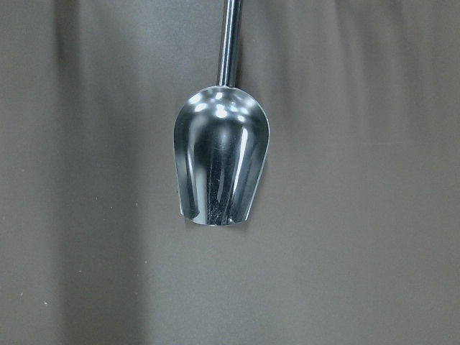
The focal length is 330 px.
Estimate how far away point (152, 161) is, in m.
0.36
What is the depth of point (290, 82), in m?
0.38
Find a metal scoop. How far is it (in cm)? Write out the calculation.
Pixel: (221, 129)
Edges: (221, 34), (221, 225)
Span in pixels = 225 - 34 = 191 px
Physical span ≈ 19.5 cm
Distance from the camera = focal length * physical span / span in pixels = 330 * 19.5 / 191 = 33.7 cm
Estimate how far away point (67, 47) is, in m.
0.36
